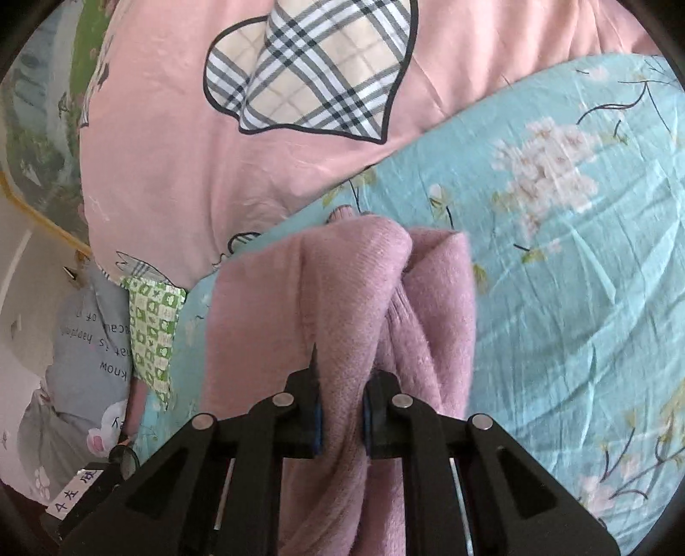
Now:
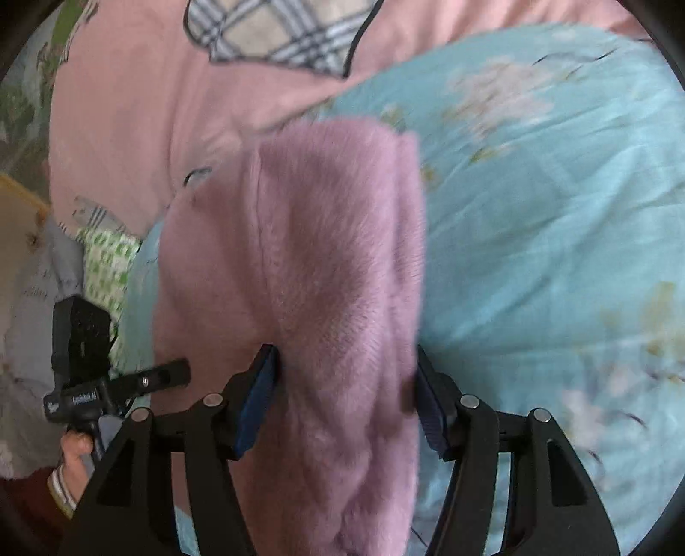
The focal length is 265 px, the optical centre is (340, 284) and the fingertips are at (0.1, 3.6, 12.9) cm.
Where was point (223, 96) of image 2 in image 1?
[259, 164]
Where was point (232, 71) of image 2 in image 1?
[264, 138]
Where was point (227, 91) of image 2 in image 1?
[262, 159]
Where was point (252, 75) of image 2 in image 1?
[286, 142]
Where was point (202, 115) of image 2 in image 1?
[239, 181]
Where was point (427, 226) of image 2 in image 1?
[475, 334]
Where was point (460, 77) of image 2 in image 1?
[505, 148]
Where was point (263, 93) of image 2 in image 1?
[300, 160]
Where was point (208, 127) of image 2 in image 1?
[247, 193]
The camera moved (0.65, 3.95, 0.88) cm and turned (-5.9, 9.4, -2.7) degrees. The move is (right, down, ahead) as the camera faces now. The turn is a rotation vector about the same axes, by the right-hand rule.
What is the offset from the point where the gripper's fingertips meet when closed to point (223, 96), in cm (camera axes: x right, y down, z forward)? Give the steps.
In image 1: (259, 164)
Lens distortion: too large to triangulate
Depth ≈ 18.4 cm
Right of the camera ≈ -11.0 cm
Down from the camera ≈ -17.7 cm
From the fingertips = (right, down, depth) - fingertips = (-11.0, -17.7, 18.4) - (0.1, 3.6, 12.9) = (-11.1, -21.3, 5.5) cm
Between the fingers? no
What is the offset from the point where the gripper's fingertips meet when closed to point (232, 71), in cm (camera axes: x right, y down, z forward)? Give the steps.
In image 1: (264, 138)
Lens distortion: too large to triangulate
Depth ≈ 16.1 cm
Right of the camera ≈ -9.5 cm
Down from the camera ≈ -18.8 cm
From the fingertips = (right, down, depth) - fingertips = (-9.5, -18.8, 16.1) - (0.1, 3.6, 12.9) = (-9.6, -22.4, 3.2) cm
Between the fingers? no
